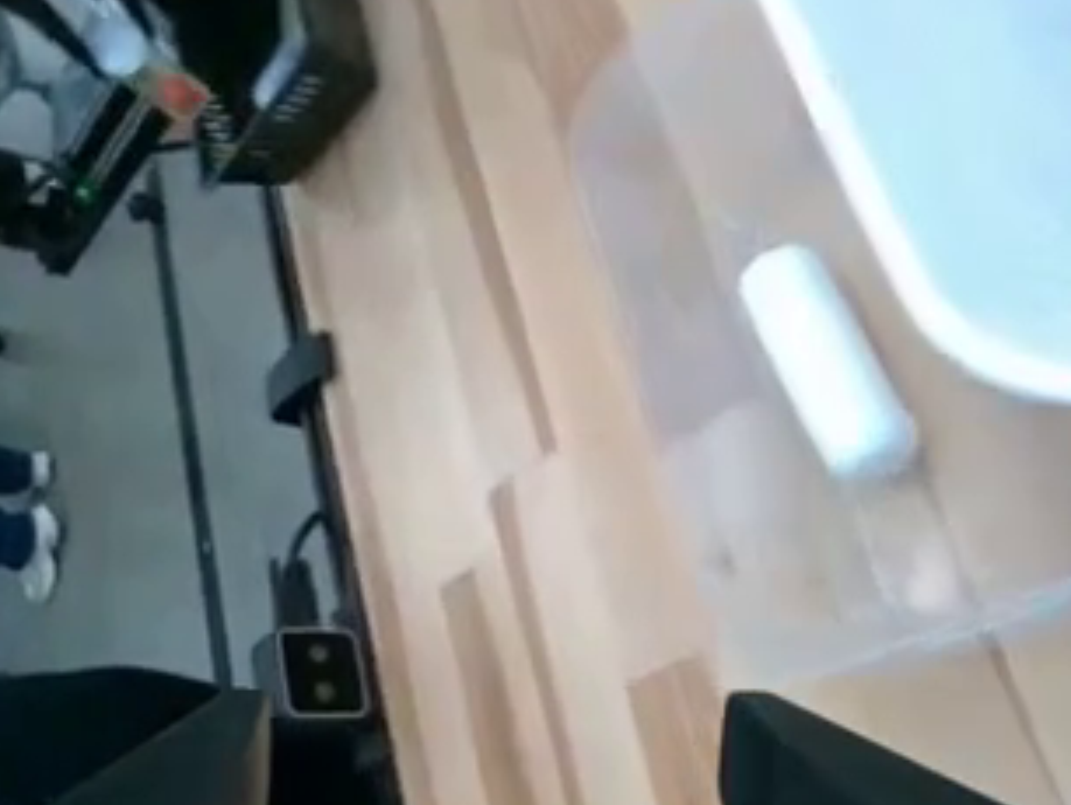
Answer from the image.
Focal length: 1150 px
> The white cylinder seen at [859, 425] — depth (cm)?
Around 32.8 centimetres.
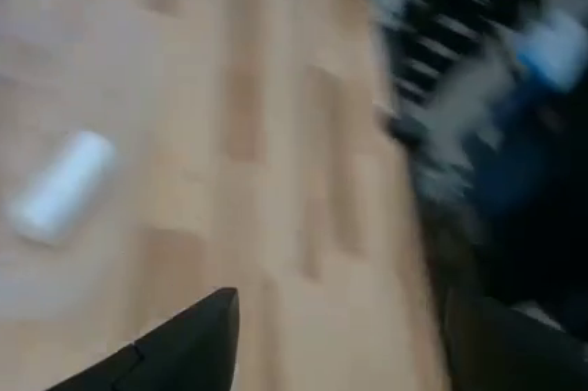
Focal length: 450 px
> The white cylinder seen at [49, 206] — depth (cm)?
Around 28.1 centimetres.
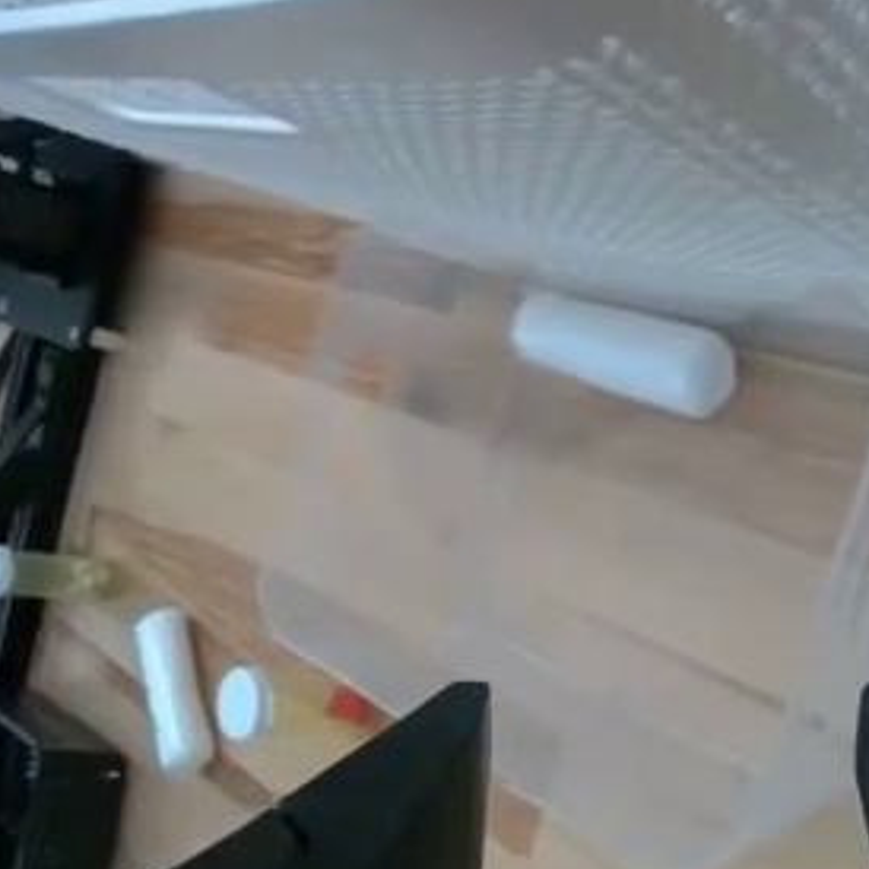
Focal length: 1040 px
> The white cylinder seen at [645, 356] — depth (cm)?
Around 31.1 centimetres.
